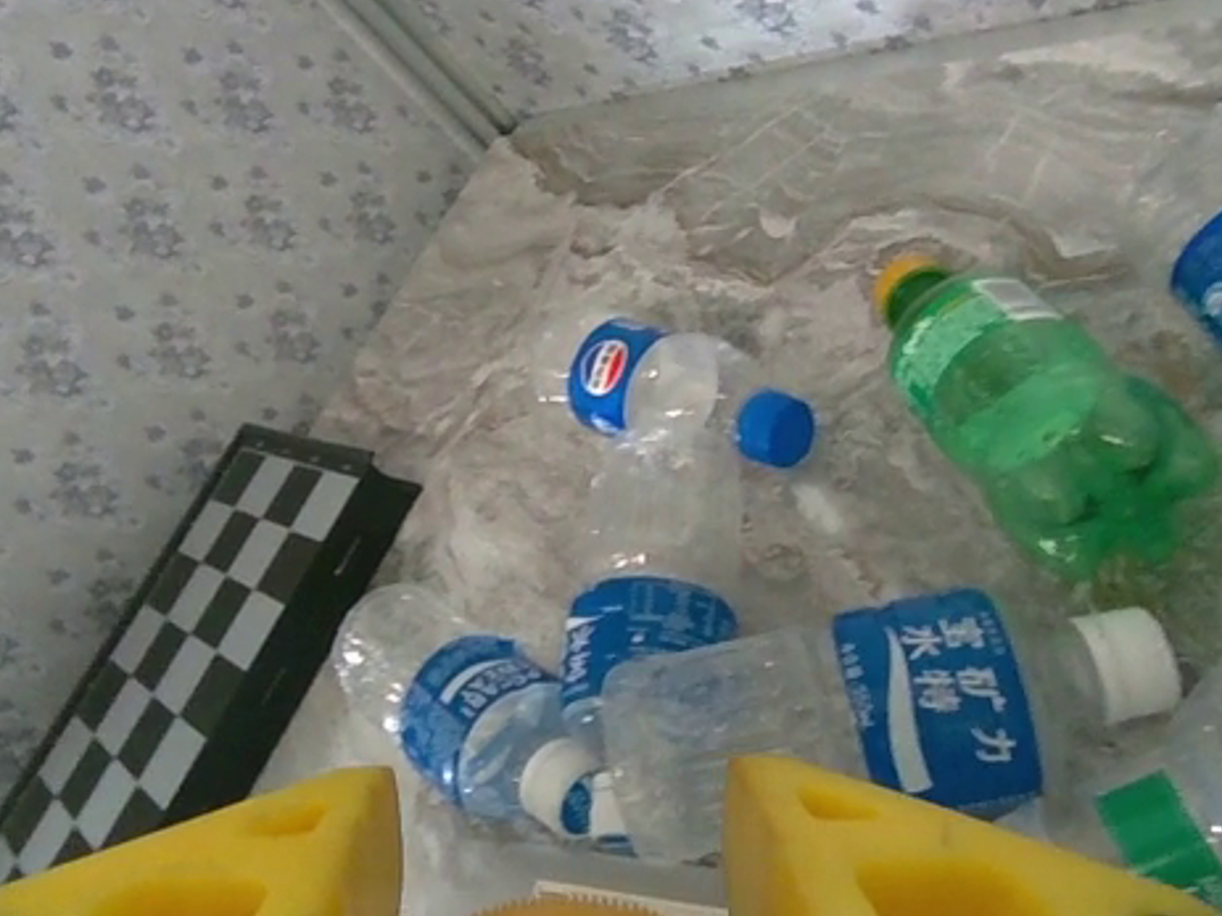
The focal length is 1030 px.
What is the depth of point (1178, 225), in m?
0.317
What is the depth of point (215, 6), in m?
0.721
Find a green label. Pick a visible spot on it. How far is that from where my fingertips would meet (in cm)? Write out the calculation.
Where the fingertips would meet: at (564, 811), depth ~ 9.3 cm
Green label: at (991, 302), depth ~ 34.7 cm
Ahead = object depth - fingertip depth = 34.7 - 9.3 = 25.4 cm
Right of the fingertips ~ 14.7 cm
Down from the fingertips ~ -7.6 cm
Distance = sqrt(ahead**2 + right**2 + down**2) = sqrt(25.4**2 + 14.7**2 + (-7.6)**2) = 30.3 cm
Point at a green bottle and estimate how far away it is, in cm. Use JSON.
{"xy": [1086, 458], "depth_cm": 29.3}
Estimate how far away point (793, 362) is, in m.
0.474
